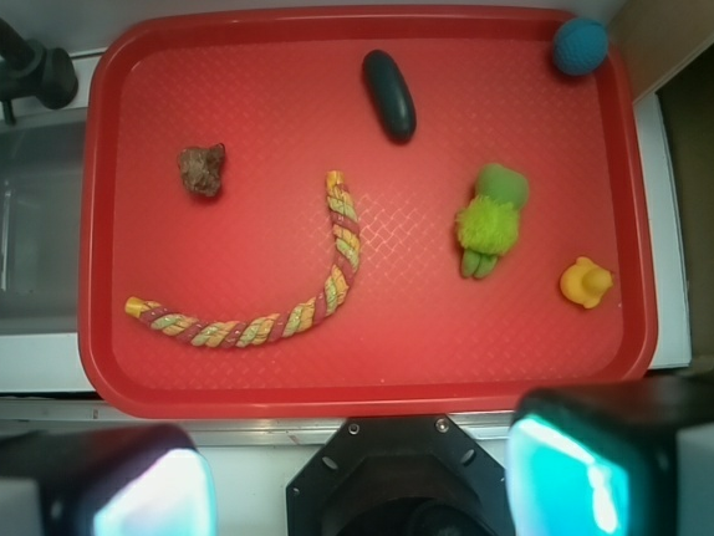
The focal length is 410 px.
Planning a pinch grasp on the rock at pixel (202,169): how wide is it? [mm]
Roughly 28 mm
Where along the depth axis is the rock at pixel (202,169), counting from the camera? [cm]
Roughly 27.7 cm
